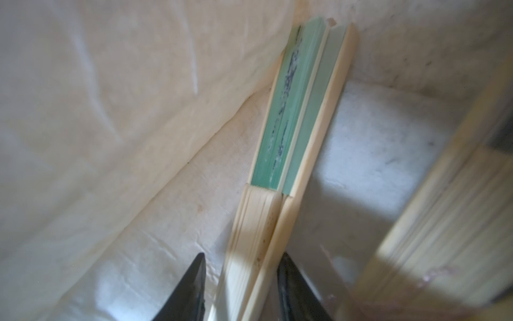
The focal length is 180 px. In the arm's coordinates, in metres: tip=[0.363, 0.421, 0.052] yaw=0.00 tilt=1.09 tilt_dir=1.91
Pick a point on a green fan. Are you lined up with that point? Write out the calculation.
Green fan: at (285, 124)
Going straight down, the gripper lands at: (248, 263)
Gap right in the picture ~ 0.035 m
Gap up in the picture ~ 0.057 m
Picture right, in the arm's axes = (cos(yaw), sin(yaw)) = (cos(0.00), sin(0.00)) = (1.000, 0.000)
Picture up, in the arm's axes = (-sin(yaw), cos(yaw)) = (0.000, 1.000)
Move = gap right * picture right + gap up * picture up = 0.035 * (1.000, 0.000) + 0.057 * (0.000, 1.000) = (0.035, 0.057) m
New position = tip + move = (0.363, 0.421) + (0.035, 0.057) = (0.398, 0.478) m
Length of the move = sqrt(0.035**2 + 0.057**2) = 0.067 m
Lined up (within 0.02 m)? 0.067 >= 0.02, so no
